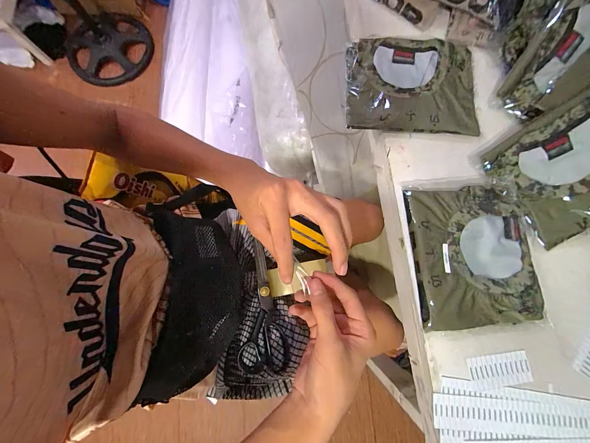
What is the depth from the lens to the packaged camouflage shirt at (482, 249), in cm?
39.7
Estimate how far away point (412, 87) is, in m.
0.442
